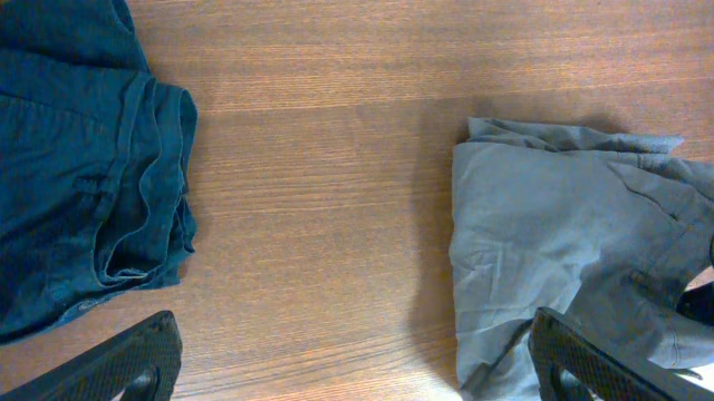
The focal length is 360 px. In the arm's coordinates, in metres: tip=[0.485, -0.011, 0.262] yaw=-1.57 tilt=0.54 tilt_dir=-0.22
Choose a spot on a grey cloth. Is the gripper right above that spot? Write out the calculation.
Grey cloth: pixel (584, 209)
Where the gripper would land: (322, 251)
Offset right in the picture ≈ 0.245 m
Offset up in the picture ≈ 0.043 m
Picture right, in the arm's axes = (cos(yaw), sin(yaw)) = (cos(-1.57), sin(-1.57)) = (0.001, -1.000)
Picture up, in the arm's axes = (-sin(yaw), cos(yaw)) = (1.000, 0.001)
Move = offset right × picture right + offset up × picture up = 0.245 × (0.001, -1.000) + 0.043 × (1.000, 0.001) = (0.043, -0.245) m
Target = tip + move = (0.485, -0.011) + (0.043, -0.245) = (0.528, -0.256) m
Distance to move = √(0.043² + (-0.245)²) = 0.249 m
Lined up (within 0.02 m)? 0.249 ≥ 0.02, so no
